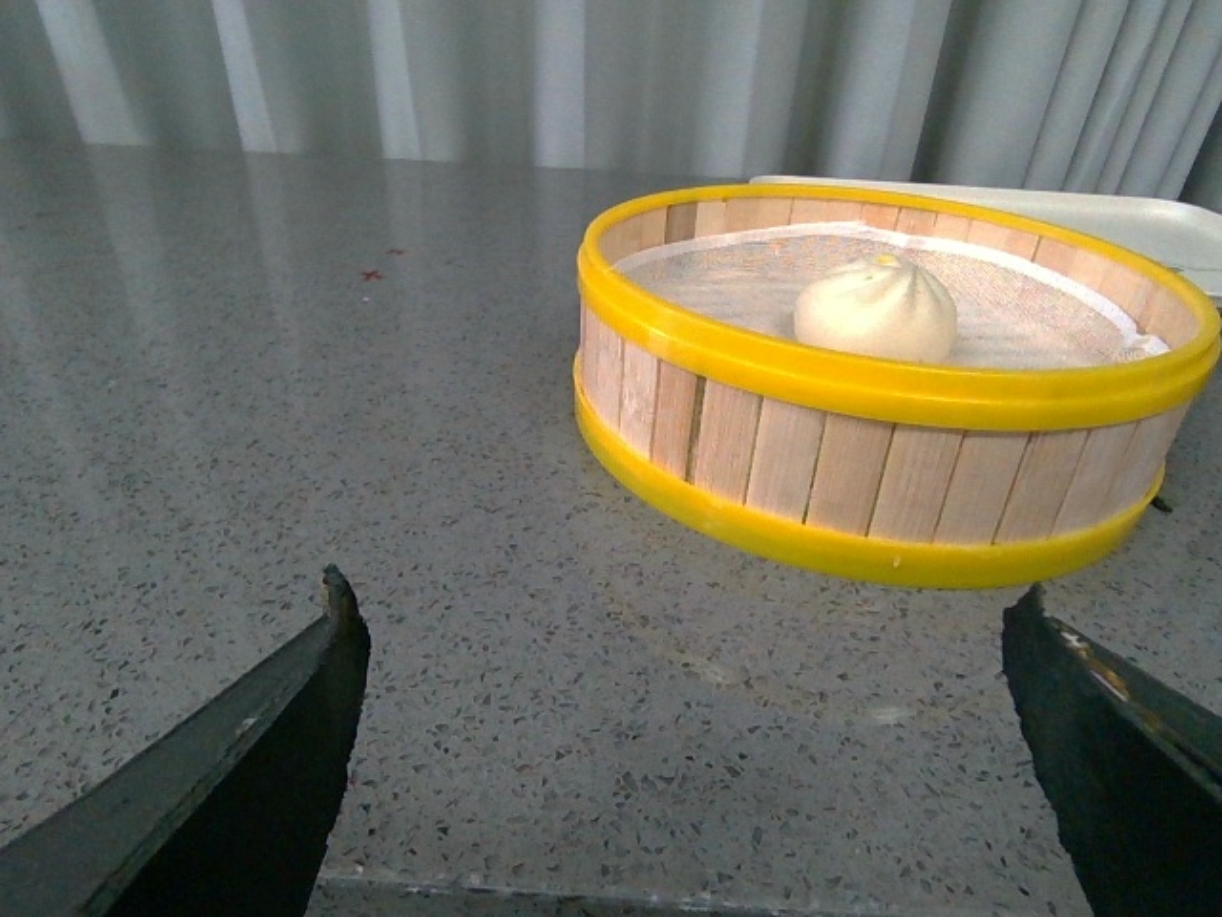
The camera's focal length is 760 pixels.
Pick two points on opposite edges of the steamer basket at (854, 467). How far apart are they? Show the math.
Actual span ≈ 18.5 cm
Edge pixels: (581, 340), (1175, 431)
Span in the image = sqrt((1175 - 581)^2 + (431 - 340)^2) = 601 px
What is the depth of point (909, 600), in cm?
21.8
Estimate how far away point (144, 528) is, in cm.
23.2
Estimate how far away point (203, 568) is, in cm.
21.6
